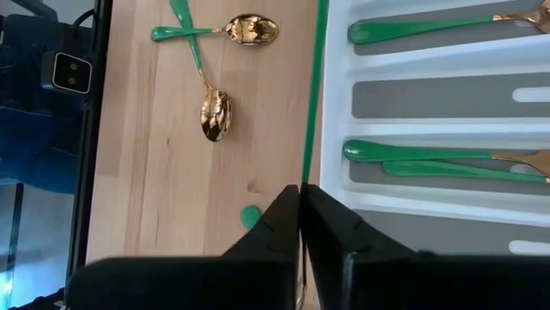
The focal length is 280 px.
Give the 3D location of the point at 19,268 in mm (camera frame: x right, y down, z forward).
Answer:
(-1512, 673, 1640)

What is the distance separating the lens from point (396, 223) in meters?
0.246

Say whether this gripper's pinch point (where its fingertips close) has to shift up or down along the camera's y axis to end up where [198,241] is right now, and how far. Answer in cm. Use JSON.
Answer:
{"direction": "down", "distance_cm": 8.1}

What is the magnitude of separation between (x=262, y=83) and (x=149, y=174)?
18.1 cm

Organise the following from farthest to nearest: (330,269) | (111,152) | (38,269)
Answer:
(38,269) > (111,152) > (330,269)

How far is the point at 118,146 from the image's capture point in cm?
36.8

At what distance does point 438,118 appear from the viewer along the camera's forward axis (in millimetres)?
236

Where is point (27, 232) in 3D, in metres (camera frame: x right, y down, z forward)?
(-1.455, 0.462, 1.630)

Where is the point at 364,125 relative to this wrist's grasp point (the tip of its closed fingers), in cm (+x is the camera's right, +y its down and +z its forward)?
(7.3, -4.5, 14.7)

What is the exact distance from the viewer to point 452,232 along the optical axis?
231 millimetres

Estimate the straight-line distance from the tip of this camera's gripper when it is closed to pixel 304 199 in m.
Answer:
0.008

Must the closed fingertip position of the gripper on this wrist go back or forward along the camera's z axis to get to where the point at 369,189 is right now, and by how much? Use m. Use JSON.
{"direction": "forward", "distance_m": 0.143}

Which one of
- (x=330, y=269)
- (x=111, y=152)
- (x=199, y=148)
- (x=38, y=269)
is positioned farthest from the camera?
(x=38, y=269)

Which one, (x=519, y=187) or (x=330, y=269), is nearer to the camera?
(x=330, y=269)

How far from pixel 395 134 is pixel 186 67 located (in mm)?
247

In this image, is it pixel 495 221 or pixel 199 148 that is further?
pixel 199 148

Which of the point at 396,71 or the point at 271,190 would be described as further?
the point at 271,190

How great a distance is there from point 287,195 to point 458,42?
23.1 centimetres

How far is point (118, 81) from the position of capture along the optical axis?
373 millimetres

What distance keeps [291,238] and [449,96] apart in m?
0.233

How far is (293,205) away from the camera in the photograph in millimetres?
86

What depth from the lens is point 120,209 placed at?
1.186 feet

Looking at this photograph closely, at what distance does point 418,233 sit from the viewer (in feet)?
0.785

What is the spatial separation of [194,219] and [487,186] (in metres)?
0.287

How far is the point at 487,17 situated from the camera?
22.5 centimetres

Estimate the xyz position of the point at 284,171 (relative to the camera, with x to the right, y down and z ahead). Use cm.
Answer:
(1.0, 1.8, 28.9)

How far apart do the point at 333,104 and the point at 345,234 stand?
19.6 centimetres
